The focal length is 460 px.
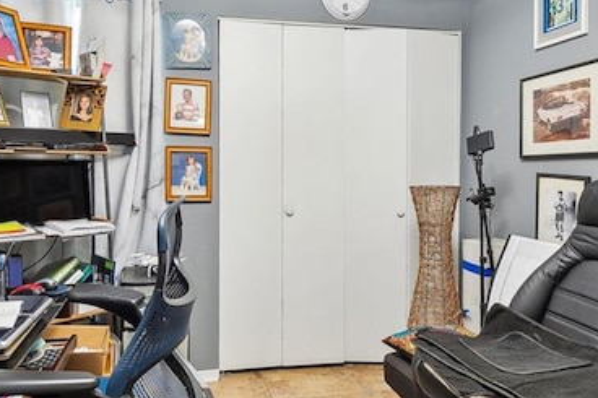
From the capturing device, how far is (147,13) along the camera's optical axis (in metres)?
2.62

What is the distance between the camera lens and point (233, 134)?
2.89 metres

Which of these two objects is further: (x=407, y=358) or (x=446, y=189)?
(x=446, y=189)

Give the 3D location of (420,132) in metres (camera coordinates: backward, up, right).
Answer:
(-3.16, 0.46, 0.80)

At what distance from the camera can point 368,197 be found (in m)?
3.12

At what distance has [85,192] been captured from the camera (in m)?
2.58

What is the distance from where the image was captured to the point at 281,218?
118 inches

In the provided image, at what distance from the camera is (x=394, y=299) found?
3196 millimetres

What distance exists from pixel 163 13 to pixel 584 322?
2665 millimetres

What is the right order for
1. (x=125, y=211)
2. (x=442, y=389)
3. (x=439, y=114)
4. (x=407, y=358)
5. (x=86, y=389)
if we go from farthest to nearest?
1. (x=439, y=114)
2. (x=125, y=211)
3. (x=407, y=358)
4. (x=442, y=389)
5. (x=86, y=389)

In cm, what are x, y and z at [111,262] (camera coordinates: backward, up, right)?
(-253, -35, -105)

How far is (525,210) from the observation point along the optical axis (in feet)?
9.18

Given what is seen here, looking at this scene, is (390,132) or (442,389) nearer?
(442,389)

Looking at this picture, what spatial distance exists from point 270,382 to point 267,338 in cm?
26

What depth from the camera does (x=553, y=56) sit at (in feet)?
8.45

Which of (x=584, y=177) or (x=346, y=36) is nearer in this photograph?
(x=584, y=177)

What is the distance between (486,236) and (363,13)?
1.64m

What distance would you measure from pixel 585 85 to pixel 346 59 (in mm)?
1332

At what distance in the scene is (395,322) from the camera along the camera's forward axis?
321 centimetres

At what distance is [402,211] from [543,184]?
84 centimetres

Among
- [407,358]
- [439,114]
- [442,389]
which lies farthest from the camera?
[439,114]

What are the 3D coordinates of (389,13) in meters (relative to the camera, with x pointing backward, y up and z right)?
(-3.14, 1.28, 0.61)

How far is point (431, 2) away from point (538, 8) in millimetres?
786
